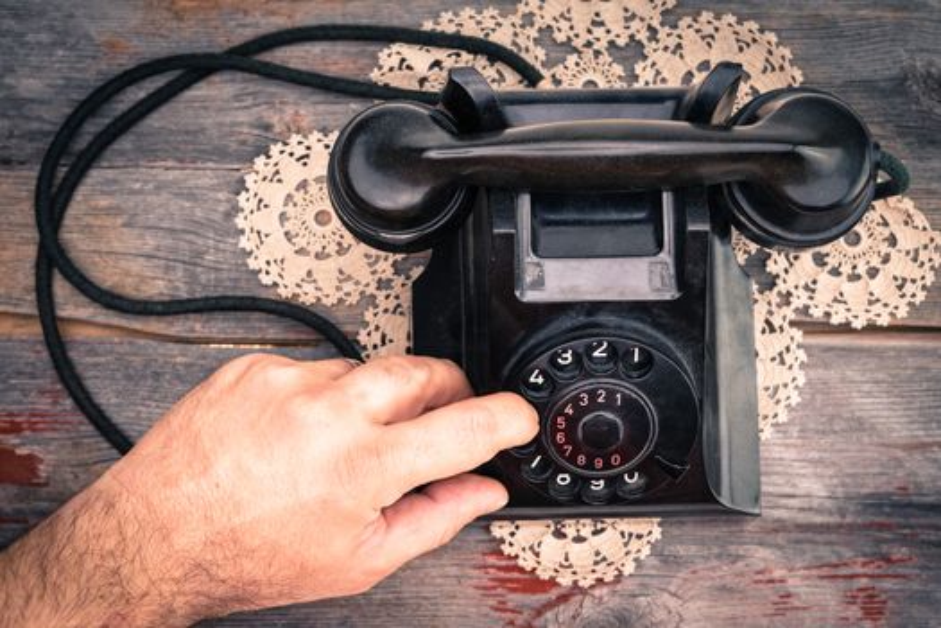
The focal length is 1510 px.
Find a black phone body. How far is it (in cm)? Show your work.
Position in the image: (603, 334)
Edges: (506, 94), (678, 510)
Apparent span = √((678 - 506)² + (510 - 94)²) = 450 px
Real span ≈ 19.7 cm
Distance = focal length · real span / apparent span = 1510 · 19.7 / 450 = 66.1 cm
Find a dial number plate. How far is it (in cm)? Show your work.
Position in the image: (599, 429)
Edges: (545, 438), (653, 422)
Apparent span = √((653 - 545)² + (438 - 422)²) = 109 px
Real span ≈ 4.8 cm
Distance = focal length · real span / apparent span = 1510 · 4.8 / 109 = 66.5 cm
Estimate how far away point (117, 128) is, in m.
0.78
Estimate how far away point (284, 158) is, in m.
0.78
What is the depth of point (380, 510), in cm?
65.1
